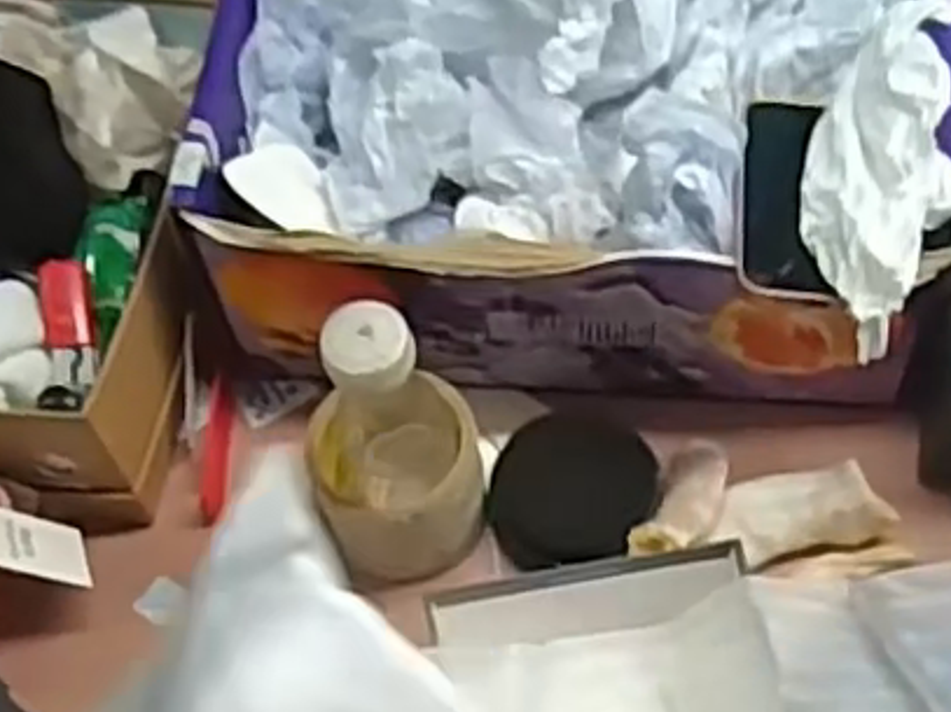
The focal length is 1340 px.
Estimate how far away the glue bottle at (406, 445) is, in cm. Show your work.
Edges: (357, 301), (422, 582)
Real size ≈ 14.4 cm
Apparent size = √((422 − 357)² + (582 − 301)²) = 288 px
Depth = focal length × real size ÷ apparent size = 1340 × 14.4 ÷ 288 = 67.0 cm
